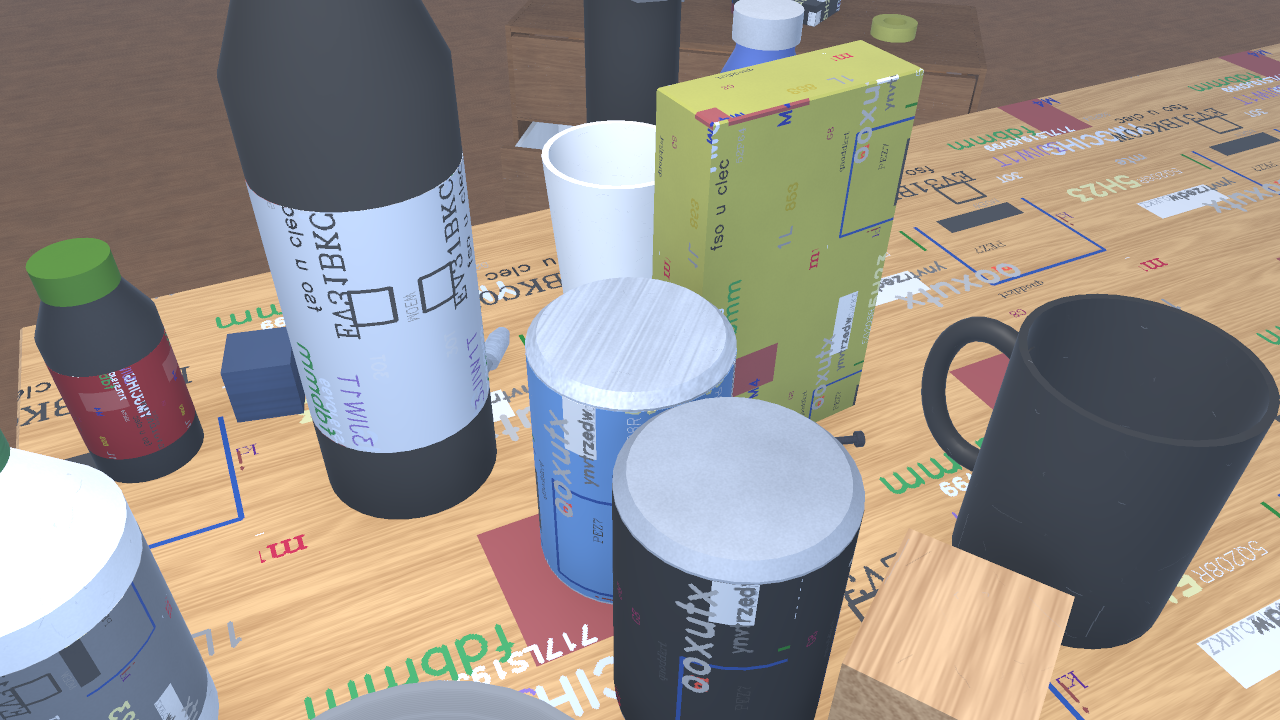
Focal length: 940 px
distance from camera to the surface at 30,297?

about 199.0cm

distance from camera to the surface at 1185,548?

about 32.6cm

distance from camera to the surface at 888,359?

about 49.3cm

distance from camera to the mug located at 1095,473?

about 30.8cm

distance from camera to the bottle located at 112,363?

about 38.0cm

distance from camera to the box located at 786,210?

about 35.9cm

what is distance of the can located at 729,561 to the camera

about 25.0cm

Which is closer to where the photo was taken from, the surface at 481,157 or the surface at 893,235?

the surface at 893,235

